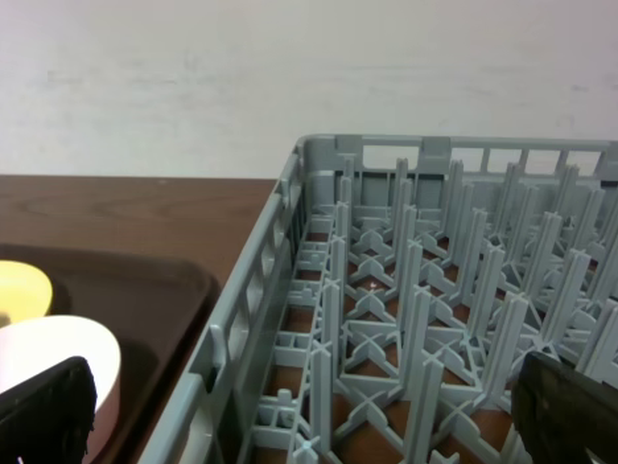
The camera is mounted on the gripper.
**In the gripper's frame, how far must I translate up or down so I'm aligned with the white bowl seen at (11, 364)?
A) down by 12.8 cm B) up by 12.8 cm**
A) down by 12.8 cm

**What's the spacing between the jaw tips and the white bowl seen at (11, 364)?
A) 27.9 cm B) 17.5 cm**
A) 27.9 cm

